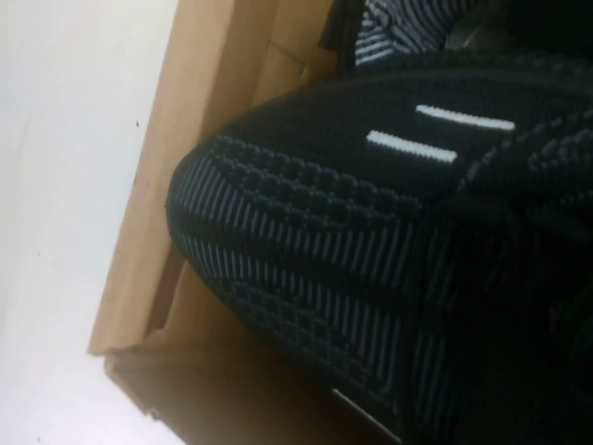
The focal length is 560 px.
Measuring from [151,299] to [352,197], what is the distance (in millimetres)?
93

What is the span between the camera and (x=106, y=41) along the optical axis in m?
0.482

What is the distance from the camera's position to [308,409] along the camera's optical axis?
201 millimetres

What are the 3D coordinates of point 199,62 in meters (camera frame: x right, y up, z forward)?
(-0.031, 0.057, 0.192)

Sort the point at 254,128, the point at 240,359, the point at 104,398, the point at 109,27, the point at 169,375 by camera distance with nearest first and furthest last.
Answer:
the point at 254,128, the point at 169,375, the point at 240,359, the point at 104,398, the point at 109,27

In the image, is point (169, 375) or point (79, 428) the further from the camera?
point (79, 428)

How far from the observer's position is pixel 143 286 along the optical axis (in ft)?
0.641

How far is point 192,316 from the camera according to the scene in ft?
0.683

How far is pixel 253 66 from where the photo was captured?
0.671ft

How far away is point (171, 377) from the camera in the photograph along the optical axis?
19.3cm

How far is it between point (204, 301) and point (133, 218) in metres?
0.042

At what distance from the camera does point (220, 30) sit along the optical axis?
193 mm

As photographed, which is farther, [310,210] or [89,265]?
[89,265]

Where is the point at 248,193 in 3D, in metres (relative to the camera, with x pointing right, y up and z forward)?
(-0.011, 0.010, 0.156)

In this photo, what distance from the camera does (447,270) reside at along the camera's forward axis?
121 millimetres

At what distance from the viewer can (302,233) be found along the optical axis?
143 millimetres

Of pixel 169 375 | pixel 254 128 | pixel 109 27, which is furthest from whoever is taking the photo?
pixel 109 27

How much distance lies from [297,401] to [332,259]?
0.087 metres

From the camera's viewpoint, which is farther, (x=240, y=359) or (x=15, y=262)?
(x=15, y=262)

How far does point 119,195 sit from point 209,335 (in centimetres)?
24.6

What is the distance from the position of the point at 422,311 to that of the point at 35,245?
0.460 metres

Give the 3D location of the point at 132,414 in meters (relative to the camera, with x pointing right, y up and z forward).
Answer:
(-0.105, -0.125, 0.378)

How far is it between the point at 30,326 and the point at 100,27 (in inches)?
10.56
